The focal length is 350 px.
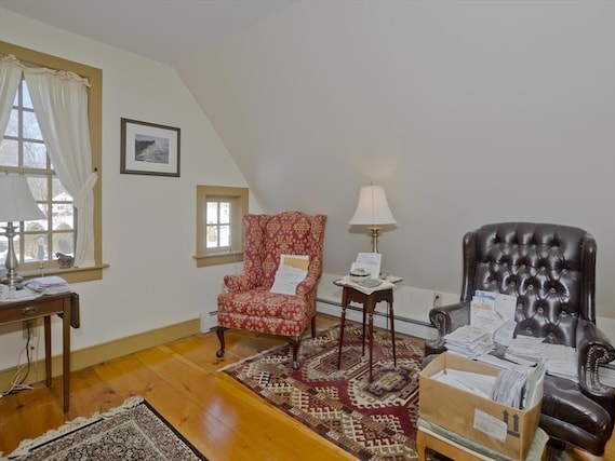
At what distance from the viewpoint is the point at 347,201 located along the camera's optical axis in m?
3.34

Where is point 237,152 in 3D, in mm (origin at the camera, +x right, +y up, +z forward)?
(-747, 829, 3742)

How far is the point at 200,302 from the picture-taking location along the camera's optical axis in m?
3.61

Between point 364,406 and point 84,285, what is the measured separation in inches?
90.3

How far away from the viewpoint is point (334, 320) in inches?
158

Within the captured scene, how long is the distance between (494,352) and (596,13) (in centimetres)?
174

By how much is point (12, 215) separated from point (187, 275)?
1.65 meters

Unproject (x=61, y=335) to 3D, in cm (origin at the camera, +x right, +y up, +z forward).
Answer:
(-186, -79, 266)

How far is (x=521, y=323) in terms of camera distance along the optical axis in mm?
2241

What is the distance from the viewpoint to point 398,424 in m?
2.05

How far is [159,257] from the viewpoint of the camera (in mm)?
3259

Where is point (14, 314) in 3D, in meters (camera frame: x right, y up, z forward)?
(-1.67, -0.48, 2.02)

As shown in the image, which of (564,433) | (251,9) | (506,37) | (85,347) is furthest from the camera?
(85,347)

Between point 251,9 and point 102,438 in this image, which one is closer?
point 102,438

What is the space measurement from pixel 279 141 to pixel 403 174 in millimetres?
1205

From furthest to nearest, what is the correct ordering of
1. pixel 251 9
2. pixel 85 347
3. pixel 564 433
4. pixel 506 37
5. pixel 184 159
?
pixel 184 159 → pixel 85 347 → pixel 251 9 → pixel 506 37 → pixel 564 433

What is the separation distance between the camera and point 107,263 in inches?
114

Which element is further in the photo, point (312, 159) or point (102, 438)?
point (312, 159)

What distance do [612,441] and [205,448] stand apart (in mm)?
2247

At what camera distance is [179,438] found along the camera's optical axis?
1.94 meters

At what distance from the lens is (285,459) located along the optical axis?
5.91 feet

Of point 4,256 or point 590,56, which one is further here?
point 4,256

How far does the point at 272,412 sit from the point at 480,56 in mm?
2450
